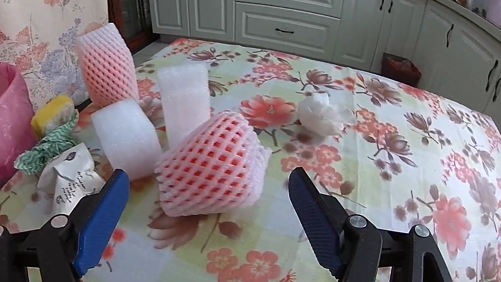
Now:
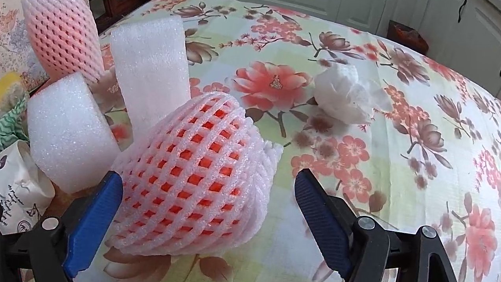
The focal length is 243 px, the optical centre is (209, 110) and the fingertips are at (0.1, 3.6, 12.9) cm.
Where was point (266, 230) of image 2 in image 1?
[264, 204]
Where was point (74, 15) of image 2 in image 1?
[120, 55]
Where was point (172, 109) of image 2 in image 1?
[197, 125]
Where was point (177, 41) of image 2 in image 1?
[203, 79]
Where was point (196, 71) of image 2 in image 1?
[211, 102]
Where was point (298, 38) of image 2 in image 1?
[289, 76]
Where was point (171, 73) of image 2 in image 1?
[198, 101]
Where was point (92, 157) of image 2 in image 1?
[145, 156]
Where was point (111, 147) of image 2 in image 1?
[158, 149]
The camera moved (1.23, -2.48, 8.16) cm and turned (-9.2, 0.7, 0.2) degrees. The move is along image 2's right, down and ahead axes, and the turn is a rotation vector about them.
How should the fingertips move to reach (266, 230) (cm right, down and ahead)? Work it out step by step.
In image 1: (264, 204)
Lens distortion: significant, but it mostly cancels in the depth
With the camera's turn undone = (264, 204) rotated by (9.2, -0.7, -0.2) degrees = (259, 161)
Disparity in y = 161 − 230 = -69 px
Pixels from centre = 161 − 110 = 51 px
Depth = (focal length × move down − pixels from centre × move ahead) ÷ disparity = (243 × (-2.48) − 51 × 8.16) ÷ (-69) = (-602.64 − 416.16) ÷ (-69) = -1018.8 ÷ (-69) = 14.8 cm
Right of the camera ≈ 3.9 cm
Down from the camera ≈ 8.2 cm
Offset = (right, down, depth) − fingertips = (3.9, 8.2, 14.8) − (0.1, 3.6, 12.9) = (3.8, 4.6, 1.9) cm
Between the fingers? no
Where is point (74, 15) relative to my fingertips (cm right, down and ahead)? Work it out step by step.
In image 1: (120, 55)
Lens distortion: too large to triangulate
Depth ≈ 20.0 cm
Right of the camera ≈ -13.3 cm
Down from the camera ≈ -9.4 cm
Offset = (right, down, depth) − fingertips = (-13.3, -9.4, 20.0) − (0.1, 3.6, 12.9) = (-13.4, -13.0, 7.1) cm
Between the fingers? no
